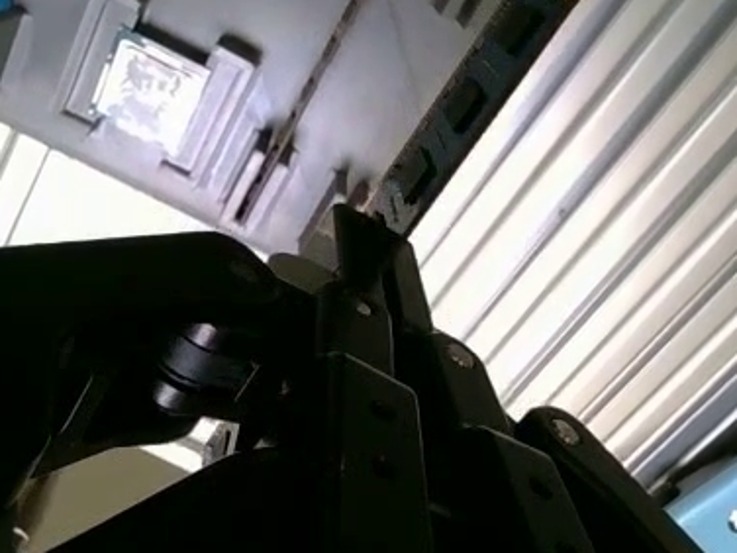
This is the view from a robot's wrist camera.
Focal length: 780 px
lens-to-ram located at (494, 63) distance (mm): 144
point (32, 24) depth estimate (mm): 286
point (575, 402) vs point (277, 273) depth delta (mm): 261
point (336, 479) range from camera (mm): 76
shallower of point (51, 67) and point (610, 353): point (51, 67)
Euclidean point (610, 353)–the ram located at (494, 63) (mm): 254
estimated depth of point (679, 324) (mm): 363
